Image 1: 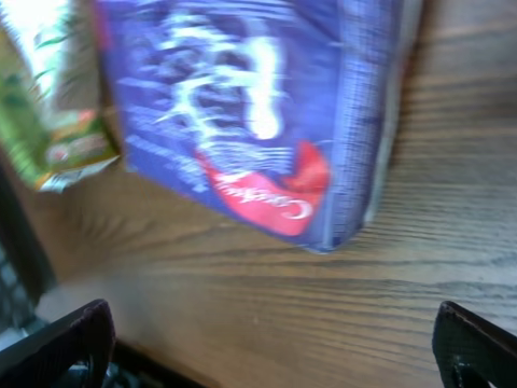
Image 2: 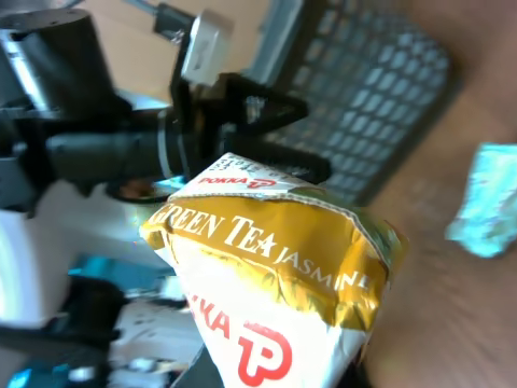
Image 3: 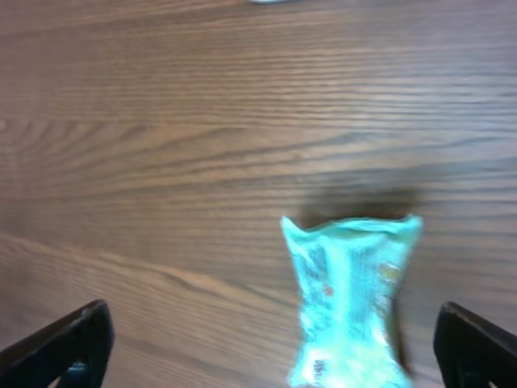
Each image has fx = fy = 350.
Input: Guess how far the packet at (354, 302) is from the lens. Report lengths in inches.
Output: 8.3 inches
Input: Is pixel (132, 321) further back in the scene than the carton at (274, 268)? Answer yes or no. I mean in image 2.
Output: Yes
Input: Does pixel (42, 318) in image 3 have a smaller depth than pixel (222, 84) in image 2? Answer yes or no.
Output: No
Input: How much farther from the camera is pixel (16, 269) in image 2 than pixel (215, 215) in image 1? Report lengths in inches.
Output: 3.7 inches
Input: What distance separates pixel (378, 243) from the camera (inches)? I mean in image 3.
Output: 8.1 inches
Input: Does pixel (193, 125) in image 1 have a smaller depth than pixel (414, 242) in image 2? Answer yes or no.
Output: Yes
